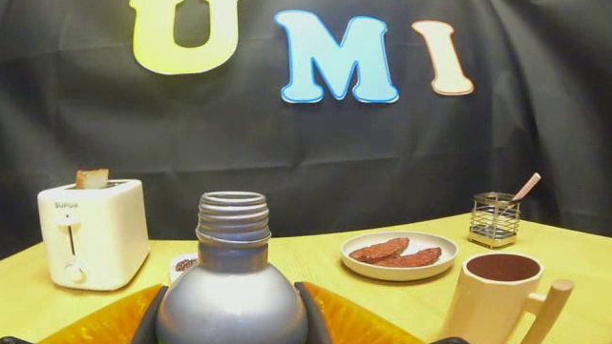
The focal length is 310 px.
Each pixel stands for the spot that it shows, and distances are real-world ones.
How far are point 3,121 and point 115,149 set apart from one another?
1.195 feet

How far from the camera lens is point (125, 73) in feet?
1.994

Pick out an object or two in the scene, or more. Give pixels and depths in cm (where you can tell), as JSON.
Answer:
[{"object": "table", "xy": [579, 257]}, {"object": "bottle", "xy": [232, 324], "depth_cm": 9.3}, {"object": "orange coaster", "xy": [354, 324], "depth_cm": 10.6}, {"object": "cup", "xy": [497, 304]}, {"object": "white toaster", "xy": [94, 233], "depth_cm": 31.6}]

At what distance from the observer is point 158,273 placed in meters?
0.427

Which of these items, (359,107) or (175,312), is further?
(359,107)

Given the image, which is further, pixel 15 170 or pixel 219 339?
pixel 15 170

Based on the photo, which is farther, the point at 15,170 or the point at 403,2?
the point at 403,2

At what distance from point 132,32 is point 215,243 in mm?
764

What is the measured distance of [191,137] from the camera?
25.69 inches

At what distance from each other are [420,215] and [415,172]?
13.4cm

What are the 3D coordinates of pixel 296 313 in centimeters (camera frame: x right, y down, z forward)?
(-0.1, 6.2, 10.9)

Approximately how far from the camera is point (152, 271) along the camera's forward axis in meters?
0.429

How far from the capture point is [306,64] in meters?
0.720

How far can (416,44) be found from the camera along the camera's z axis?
82.0 centimetres

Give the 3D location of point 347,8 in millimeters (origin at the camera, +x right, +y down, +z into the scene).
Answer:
(142, -519, 763)

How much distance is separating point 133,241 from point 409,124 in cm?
71.0

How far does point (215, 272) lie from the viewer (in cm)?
10.7

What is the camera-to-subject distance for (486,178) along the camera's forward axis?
2.870 ft
